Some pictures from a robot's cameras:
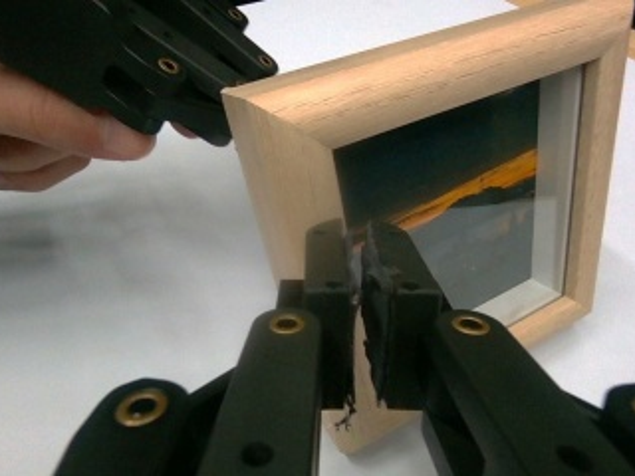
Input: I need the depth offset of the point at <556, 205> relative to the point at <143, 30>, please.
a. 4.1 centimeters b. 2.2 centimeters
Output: a
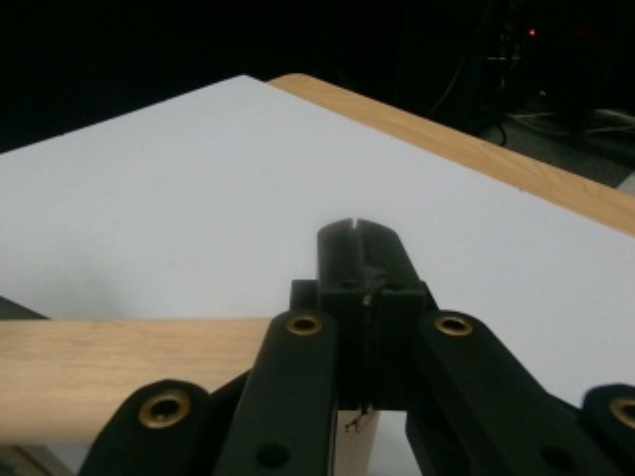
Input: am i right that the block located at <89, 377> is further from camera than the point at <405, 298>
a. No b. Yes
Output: b
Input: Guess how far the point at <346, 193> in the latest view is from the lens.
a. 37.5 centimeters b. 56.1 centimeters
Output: a
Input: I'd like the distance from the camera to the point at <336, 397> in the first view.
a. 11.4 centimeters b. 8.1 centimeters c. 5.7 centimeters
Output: b
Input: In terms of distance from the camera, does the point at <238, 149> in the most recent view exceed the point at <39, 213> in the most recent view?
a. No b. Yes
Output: b
